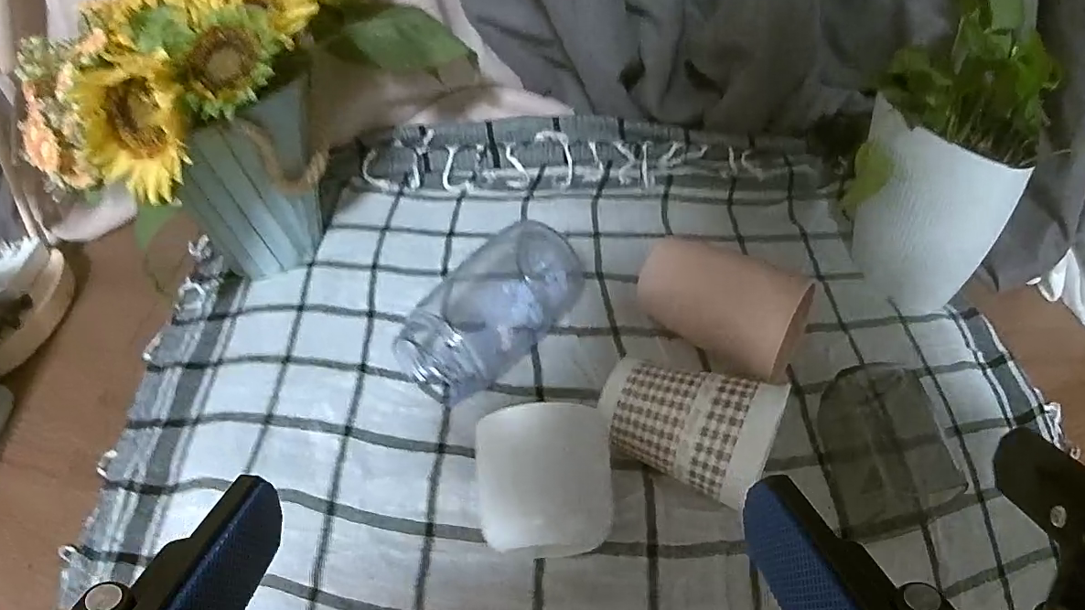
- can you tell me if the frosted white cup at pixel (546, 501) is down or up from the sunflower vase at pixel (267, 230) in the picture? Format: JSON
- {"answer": "down"}
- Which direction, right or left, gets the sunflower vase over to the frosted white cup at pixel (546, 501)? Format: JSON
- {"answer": "right"}
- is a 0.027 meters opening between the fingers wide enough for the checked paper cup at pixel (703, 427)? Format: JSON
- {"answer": false}
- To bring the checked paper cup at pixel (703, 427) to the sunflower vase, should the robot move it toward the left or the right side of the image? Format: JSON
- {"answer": "left"}
